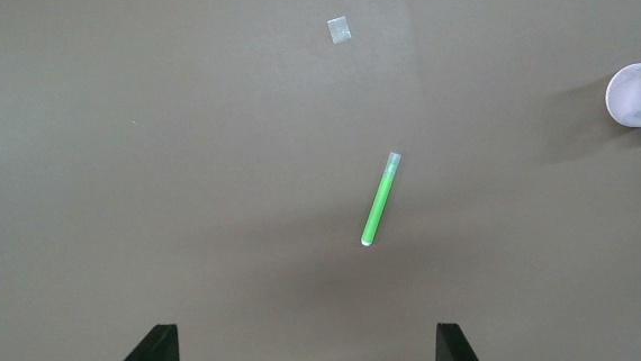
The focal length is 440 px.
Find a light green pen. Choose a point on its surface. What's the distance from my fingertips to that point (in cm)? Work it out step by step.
Where the fingertips would meet: at (308, 332), depth ~ 16.4 cm
Light green pen: at (386, 182), depth ~ 58.0 cm
Forward = object depth - fingertip depth = 58.0 - 16.4 = 41.6 cm
Right of the fingertips ~ 7.7 cm
Down from the fingertips ~ -4.3 cm
Distance = sqrt(forward**2 + right**2 + down**2) = sqrt(41.6**2 + 7.7**2 + (-4.3)**2) = 42.5 cm
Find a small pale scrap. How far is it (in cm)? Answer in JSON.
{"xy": [339, 28], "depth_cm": 56.3}
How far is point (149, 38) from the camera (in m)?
0.573
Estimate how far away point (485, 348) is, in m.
0.613
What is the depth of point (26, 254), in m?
0.619
